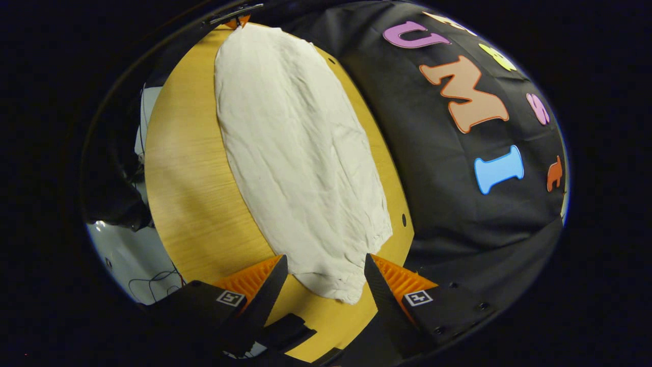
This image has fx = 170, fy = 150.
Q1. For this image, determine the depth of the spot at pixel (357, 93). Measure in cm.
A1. 62.5 centimetres.

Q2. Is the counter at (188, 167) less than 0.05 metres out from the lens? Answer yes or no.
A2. No.

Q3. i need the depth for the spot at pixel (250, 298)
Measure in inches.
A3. 2.7 inches.

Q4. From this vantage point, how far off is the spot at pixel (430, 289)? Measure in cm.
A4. 6.7 centimetres.

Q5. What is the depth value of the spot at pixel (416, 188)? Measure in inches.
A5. 25.6 inches.

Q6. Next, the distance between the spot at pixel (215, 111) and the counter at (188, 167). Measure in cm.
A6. 8.6 centimetres.

